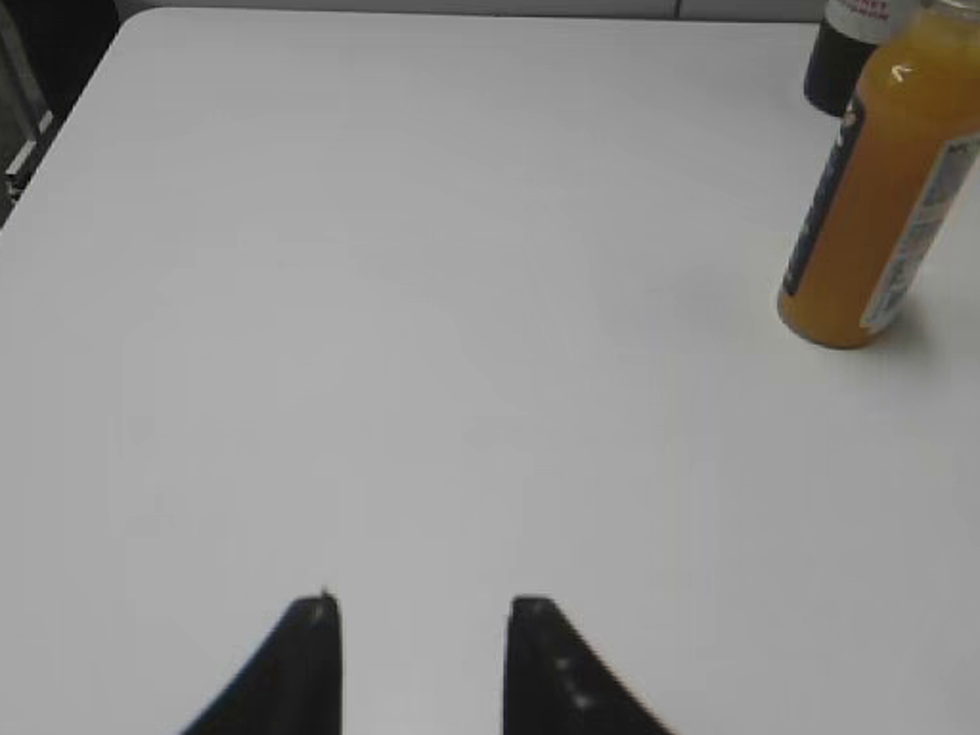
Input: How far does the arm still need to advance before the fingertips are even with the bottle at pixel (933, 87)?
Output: 28.5 cm
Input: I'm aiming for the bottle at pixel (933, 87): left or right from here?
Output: right
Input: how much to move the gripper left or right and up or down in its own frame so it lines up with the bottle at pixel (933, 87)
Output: 19.8 cm right / 6.5 cm up
